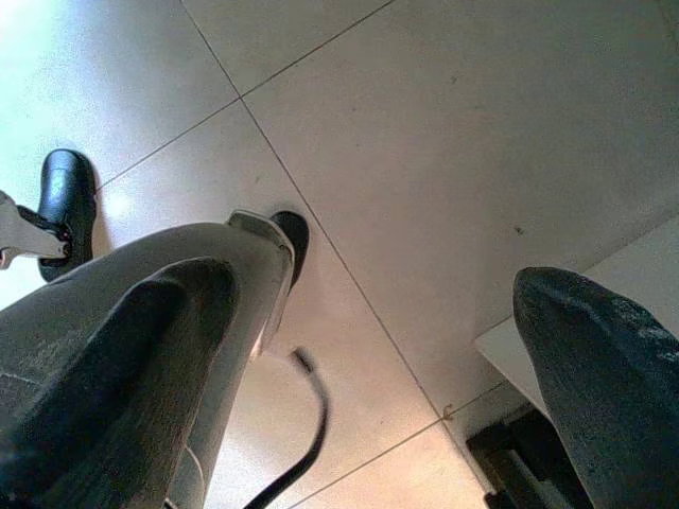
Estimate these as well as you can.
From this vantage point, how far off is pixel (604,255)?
Around 609 mm.
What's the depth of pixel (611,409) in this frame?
Around 67 mm.
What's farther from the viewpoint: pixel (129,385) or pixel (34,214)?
Pixel (34,214).
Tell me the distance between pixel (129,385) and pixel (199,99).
Around 583 mm.
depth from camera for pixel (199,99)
Around 575 mm.
